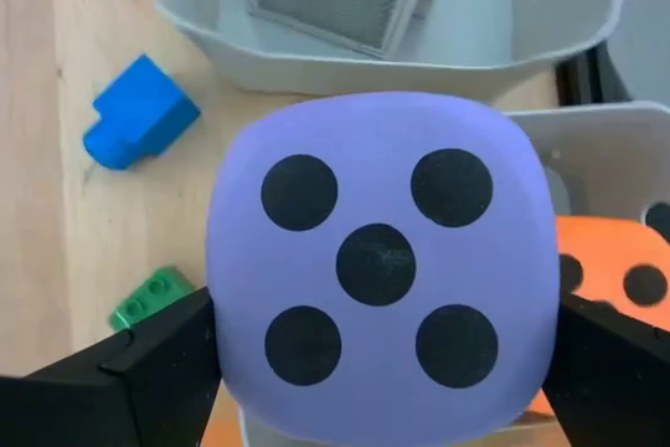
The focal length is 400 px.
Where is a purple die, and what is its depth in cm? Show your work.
Pixel: (379, 263)
Opposite edges: (207, 269), (557, 269)
Span in pixels = 557 - 207 = 350 px
Physical span ≈ 7.4 cm
Depth = focal length × physical span / span in pixels = 400 × 7.4 / 350 = 8.5 cm
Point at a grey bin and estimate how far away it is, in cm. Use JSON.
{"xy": [643, 162], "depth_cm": 18.7}
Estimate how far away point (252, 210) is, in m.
0.085
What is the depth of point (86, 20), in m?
0.235
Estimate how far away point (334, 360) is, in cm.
8.2
